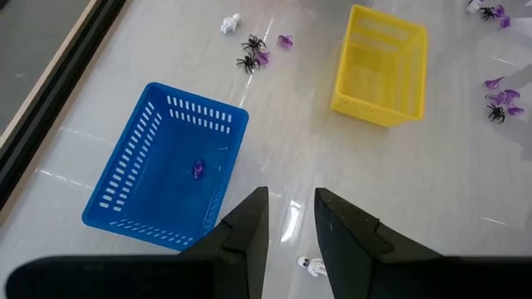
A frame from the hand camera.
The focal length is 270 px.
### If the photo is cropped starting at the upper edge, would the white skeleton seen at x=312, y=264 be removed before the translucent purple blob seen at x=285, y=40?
no

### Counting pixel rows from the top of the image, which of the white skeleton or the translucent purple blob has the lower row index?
the translucent purple blob

